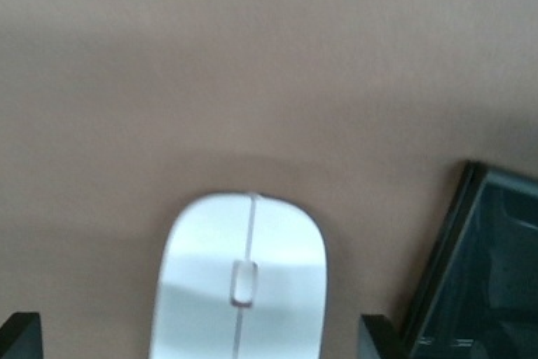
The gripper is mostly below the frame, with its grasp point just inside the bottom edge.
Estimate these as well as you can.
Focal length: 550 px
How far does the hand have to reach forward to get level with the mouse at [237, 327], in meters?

0.016 meters

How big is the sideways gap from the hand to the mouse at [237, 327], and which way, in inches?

right: 0.4 inches

